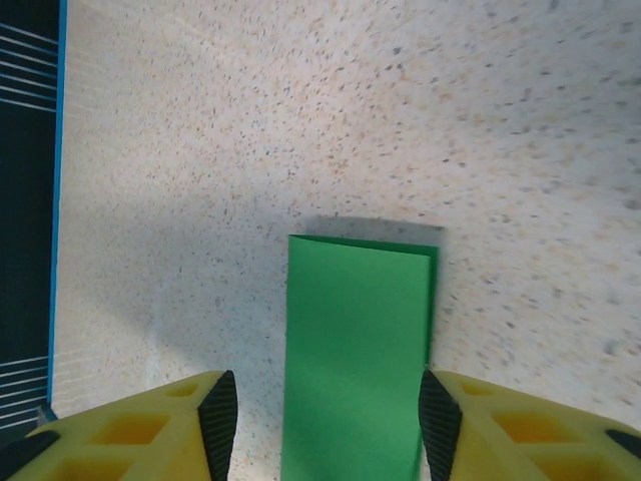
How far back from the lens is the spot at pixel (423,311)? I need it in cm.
About 18.4 centimeters

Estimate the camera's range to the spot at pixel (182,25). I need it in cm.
About 35.5 centimeters

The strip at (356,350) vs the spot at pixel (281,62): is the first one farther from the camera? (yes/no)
No

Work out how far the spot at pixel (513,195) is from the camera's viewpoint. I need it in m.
About 0.165 meters

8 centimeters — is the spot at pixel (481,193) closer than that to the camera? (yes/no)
No

